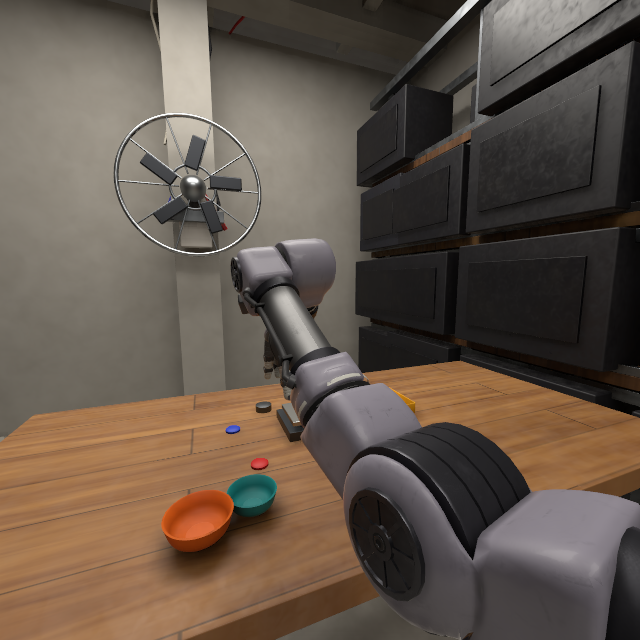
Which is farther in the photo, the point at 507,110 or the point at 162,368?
the point at 162,368

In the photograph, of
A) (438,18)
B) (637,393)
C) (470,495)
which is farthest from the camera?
(438,18)

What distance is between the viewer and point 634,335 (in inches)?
47.64

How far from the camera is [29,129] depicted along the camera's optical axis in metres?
2.278

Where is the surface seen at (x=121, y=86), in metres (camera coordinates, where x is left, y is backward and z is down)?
(1.554, -2.437, -1.827)

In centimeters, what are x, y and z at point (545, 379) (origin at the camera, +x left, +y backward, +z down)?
(-99.8, -137.7, 26.3)

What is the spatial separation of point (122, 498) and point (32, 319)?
265.1cm

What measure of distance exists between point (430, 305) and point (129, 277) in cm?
240.6

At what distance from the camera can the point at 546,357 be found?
1.356m

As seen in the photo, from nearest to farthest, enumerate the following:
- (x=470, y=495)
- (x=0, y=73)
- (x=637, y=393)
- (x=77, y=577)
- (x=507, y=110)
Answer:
(x=470, y=495) < (x=77, y=577) < (x=637, y=393) < (x=507, y=110) < (x=0, y=73)

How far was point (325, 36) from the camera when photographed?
264.3cm

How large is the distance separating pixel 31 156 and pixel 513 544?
3.362 m

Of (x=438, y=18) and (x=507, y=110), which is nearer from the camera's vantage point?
(x=507, y=110)

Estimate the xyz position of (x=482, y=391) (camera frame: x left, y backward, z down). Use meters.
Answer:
(-0.572, -1.097, 0.252)

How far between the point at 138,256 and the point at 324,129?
6.876 ft

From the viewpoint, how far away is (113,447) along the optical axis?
0.749m

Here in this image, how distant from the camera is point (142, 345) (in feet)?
8.899

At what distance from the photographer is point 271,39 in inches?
117.15

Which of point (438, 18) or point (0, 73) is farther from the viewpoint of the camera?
point (438, 18)

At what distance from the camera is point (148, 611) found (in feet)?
1.243

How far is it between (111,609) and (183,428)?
1.566ft

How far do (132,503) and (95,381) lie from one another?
101.83 inches

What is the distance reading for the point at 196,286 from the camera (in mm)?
2427
